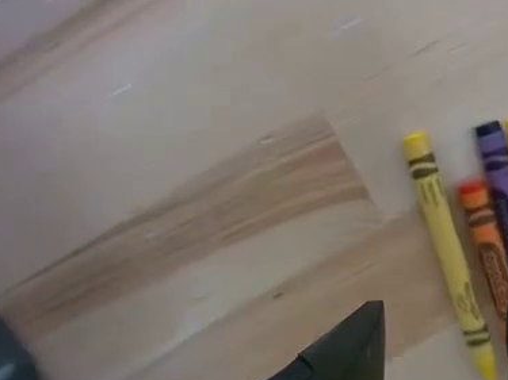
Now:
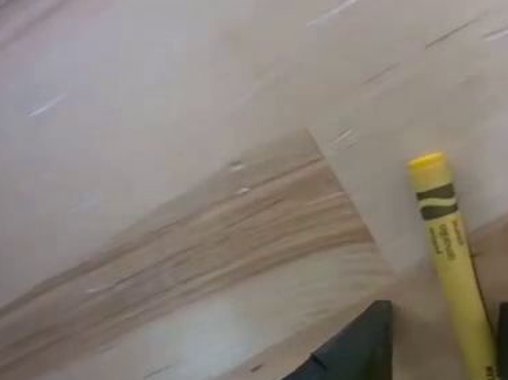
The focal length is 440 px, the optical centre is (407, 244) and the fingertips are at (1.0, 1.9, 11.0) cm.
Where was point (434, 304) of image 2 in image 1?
[417, 242]
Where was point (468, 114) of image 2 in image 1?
[436, 105]
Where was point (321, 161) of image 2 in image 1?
[332, 137]
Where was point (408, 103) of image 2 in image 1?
[397, 96]
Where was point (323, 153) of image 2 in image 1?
[334, 130]
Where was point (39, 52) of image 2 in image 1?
[117, 49]
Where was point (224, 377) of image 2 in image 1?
[251, 303]
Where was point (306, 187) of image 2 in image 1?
[319, 156]
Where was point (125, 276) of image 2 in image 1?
[177, 224]
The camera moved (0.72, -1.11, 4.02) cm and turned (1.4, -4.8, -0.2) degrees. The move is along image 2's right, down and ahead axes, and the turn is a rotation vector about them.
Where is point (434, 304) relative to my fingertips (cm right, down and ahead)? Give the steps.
In image 1: (417, 242)
Lens distortion: small
Without the rotation = (417, 242) rotated by (-1.4, 4.8, 0.2) degrees = (454, 253)
Shift in y = 253 - 304 = -51 px
Pixels from centre = 253 - 244 = 9 px
Depth = (focal length * move down - pixels from centre * move ahead) / shift = (440 * (-1.11) - 9 * 4.02) / (-51) = (-488.4 - 36.18) / (-51) = -524.58 / (-51) = 10.3 cm
Right of the camera = (x - centre x) * depth / focal length = (434 - 407) * 10.3 / 440 = 0.6 cm
Down from the camera = (y - centre y) * depth / focal length = (304 - 244) * 10.3 / 440 = 1.4 cm
From the fingertips = (right, down, depth) - fingertips = (0.6, 1.4, 10.3) - (1.0, 1.9, 11.0) = (-0.4, -0.5, -0.7) cm
Would the fingertips close on that exact spot? yes
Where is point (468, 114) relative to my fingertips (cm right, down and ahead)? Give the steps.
In image 1: (436, 105)
Lens distortion: small
Without the rotation = (436, 105) rotated by (-1.4, 4.8, 0.2) degrees = (473, 116)
Shift in x = 473 - 468 = 5 px, too small to triangulate
Estimated depth: about 9.7 cm
Right of the camera = (x - centre x) * depth / focal length = (468 - 407) * 9.7 / 440 = 1.3 cm
Down from the camera = (y - centre y) * depth / focal length = (114 - 244) * 9.7 / 440 = -2.9 cm
From the fingertips = (right, down, depth) - fingertips = (1.3, -2.9, 9.7) - (1.0, 1.9, 11.0) = (0.3, -4.8, -1.3) cm
Would the fingertips close on that exact spot? no
